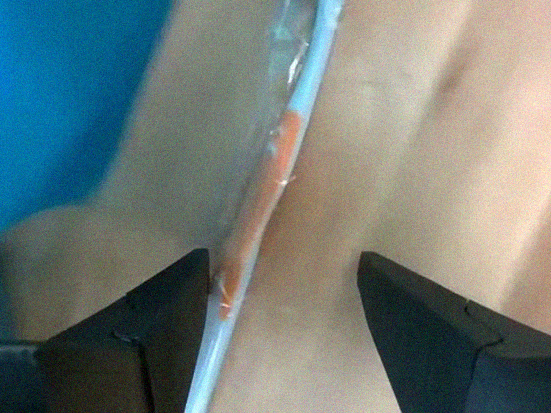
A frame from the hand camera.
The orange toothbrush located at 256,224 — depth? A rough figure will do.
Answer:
104 millimetres or so.
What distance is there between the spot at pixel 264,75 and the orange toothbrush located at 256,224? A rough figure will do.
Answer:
About 41 millimetres apart.
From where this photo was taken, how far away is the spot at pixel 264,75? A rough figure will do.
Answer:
Roughly 102 millimetres from the viewpoint.
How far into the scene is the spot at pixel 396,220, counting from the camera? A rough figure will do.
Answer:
That's 104 millimetres.
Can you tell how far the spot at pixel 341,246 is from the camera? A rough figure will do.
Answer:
Close to 105 millimetres.
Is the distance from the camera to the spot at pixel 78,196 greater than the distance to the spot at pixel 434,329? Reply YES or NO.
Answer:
YES
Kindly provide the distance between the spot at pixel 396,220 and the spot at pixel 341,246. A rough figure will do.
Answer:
Looks like 16 millimetres.
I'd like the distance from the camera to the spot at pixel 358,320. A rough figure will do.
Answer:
It's roughly 106 millimetres from the lens.
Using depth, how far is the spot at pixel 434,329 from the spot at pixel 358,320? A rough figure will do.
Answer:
Approximately 37 millimetres.
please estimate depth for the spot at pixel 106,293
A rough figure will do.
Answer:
The spot at pixel 106,293 sits about 106 millimetres away.
